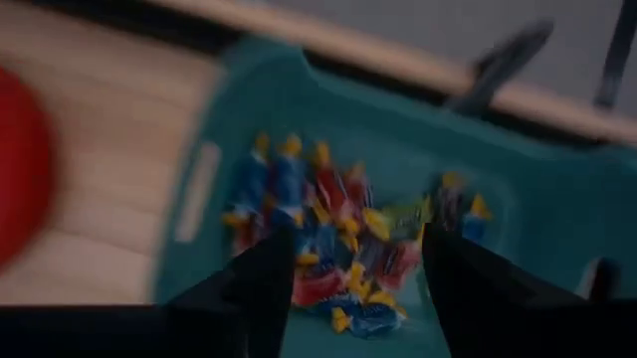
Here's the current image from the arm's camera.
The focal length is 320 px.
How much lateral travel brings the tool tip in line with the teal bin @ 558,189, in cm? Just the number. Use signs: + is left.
-11.9
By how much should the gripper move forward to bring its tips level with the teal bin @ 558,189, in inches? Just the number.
2.6
